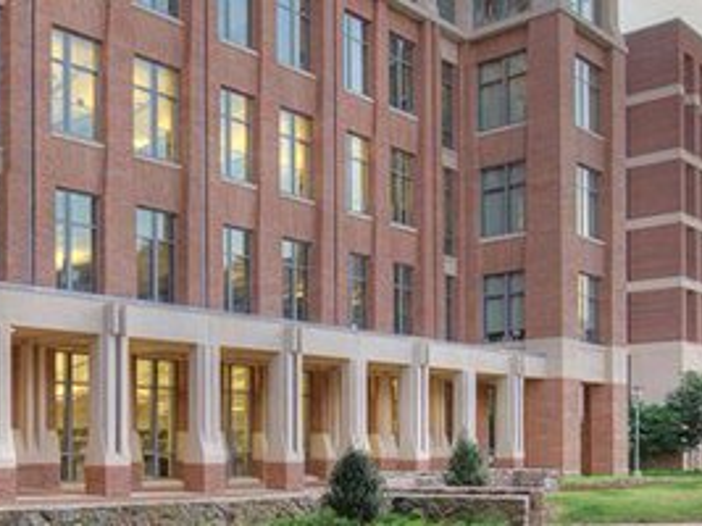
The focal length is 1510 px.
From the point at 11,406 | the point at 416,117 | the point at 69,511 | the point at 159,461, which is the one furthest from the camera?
the point at 416,117

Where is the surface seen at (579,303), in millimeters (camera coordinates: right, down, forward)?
(7753, 1390, 52535)

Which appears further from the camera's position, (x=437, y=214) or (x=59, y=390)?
(x=437, y=214)

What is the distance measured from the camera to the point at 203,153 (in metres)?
36.5

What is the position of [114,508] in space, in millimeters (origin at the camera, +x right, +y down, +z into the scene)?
(-4138, 4316, 26234)

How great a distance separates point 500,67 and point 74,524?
30774 mm

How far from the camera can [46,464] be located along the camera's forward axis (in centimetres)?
3188

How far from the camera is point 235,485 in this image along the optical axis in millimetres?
36622

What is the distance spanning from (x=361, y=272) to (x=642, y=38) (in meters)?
25.4

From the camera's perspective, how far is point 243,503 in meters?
29.0

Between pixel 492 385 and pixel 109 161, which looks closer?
pixel 109 161

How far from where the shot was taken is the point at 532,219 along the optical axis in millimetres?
51675

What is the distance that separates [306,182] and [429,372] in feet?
24.9

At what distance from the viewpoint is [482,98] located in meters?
53.0

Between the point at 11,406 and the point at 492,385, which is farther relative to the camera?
the point at 492,385

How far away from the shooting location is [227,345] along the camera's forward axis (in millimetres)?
34515

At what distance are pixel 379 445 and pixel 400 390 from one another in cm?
190

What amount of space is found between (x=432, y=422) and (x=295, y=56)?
13.2 m

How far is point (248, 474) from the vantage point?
129 ft

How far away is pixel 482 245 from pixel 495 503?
86.9ft

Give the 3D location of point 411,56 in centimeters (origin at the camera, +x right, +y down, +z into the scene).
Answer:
(186, -640, 4723)

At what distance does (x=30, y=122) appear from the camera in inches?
1231

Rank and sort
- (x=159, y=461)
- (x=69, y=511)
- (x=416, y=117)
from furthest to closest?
1. (x=416, y=117)
2. (x=159, y=461)
3. (x=69, y=511)
